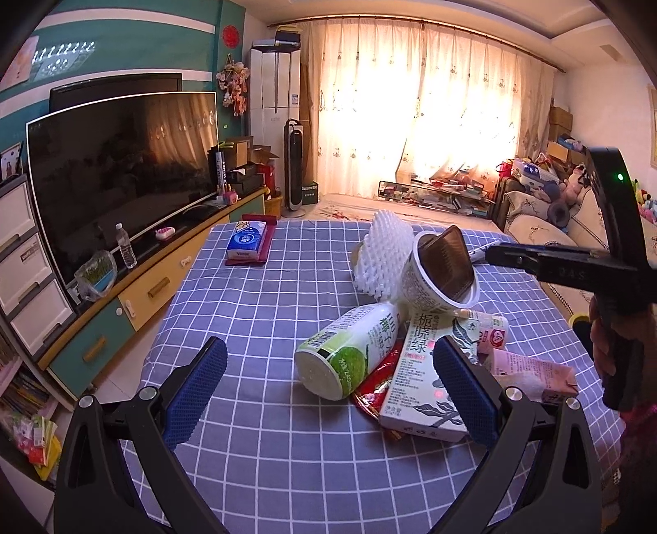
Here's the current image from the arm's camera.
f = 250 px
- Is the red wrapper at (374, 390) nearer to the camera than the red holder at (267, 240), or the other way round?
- The red wrapper
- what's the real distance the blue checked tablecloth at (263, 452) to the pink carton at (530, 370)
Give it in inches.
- Approx. 10.1 in
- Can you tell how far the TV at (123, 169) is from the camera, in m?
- Approx. 1.011 m
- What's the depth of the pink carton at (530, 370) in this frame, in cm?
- Approx. 17.1 cm
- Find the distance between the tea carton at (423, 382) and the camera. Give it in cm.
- Approx. 18.2 cm
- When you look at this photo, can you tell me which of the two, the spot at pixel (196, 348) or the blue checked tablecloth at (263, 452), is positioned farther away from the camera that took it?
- The spot at pixel (196, 348)
